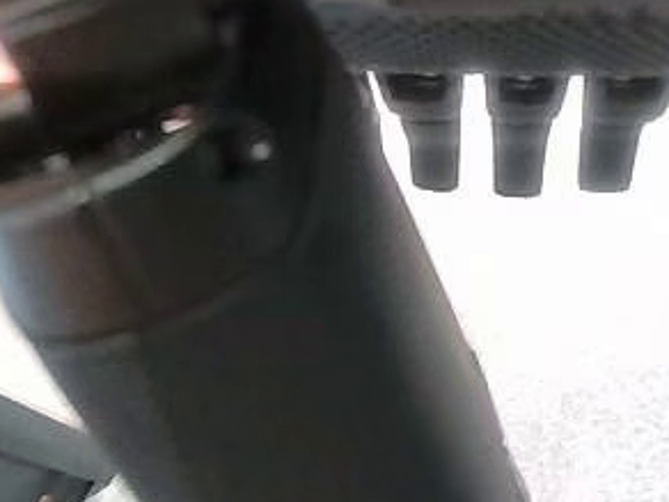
**How far is point (479,60) from where the picture was taken?**
3.2 inches.

**Tell me the distance from the camera to point (356,411).**
2.7 inches.

**which is nearer, point (381,310) or point (525,95)**
Point (381,310).

